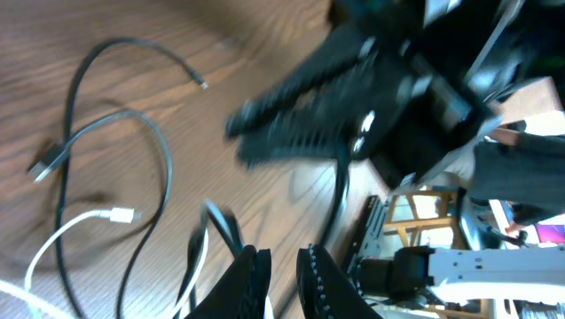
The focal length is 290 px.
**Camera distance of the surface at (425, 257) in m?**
0.438 m

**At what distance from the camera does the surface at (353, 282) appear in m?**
0.516 m

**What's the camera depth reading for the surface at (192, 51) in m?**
0.381 m

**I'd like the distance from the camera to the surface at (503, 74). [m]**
0.151 m

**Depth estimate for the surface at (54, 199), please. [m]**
0.246 m

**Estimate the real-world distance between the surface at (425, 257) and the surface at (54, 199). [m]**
0.471 m

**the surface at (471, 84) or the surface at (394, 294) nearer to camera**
The surface at (471, 84)

